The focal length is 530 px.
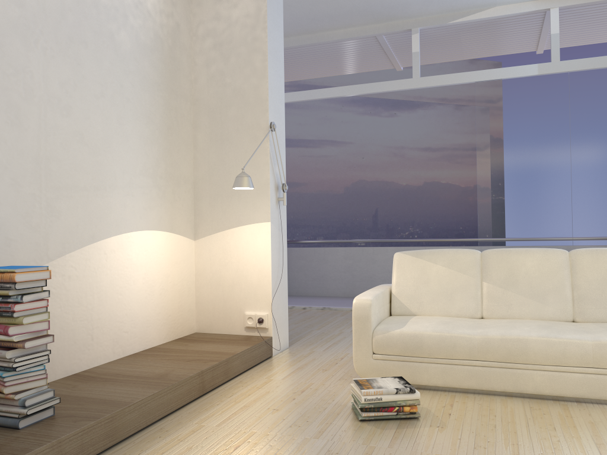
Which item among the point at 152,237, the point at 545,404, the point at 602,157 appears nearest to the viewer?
the point at 545,404

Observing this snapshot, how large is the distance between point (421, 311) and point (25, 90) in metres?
2.89

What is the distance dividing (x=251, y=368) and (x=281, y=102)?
2.22 metres

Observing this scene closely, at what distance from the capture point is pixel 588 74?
5.79 m

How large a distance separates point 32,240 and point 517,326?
115 inches

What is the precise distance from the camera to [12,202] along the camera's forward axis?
2.80m

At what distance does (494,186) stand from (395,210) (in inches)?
228

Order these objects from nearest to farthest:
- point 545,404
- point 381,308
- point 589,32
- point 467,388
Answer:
point 545,404
point 467,388
point 381,308
point 589,32

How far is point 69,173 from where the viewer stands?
10.4ft

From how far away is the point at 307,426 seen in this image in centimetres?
270

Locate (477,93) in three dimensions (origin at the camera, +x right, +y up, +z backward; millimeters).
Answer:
(2047, 1580, -6184)

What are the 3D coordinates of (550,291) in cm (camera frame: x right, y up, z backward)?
(166, -43, -354)

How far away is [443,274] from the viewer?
3815 mm

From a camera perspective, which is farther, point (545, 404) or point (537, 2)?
point (537, 2)

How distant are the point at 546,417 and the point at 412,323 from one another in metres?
0.96

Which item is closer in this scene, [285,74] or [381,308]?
[381,308]

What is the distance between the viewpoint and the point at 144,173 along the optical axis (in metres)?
3.86

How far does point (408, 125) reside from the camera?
1204cm

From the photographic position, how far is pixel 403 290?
3.88 meters

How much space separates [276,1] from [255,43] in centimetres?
47

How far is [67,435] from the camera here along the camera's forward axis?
2.20 meters

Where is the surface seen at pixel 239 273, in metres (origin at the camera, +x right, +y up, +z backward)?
(-0.53, -0.38, -4.34)

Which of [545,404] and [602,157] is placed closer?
[545,404]
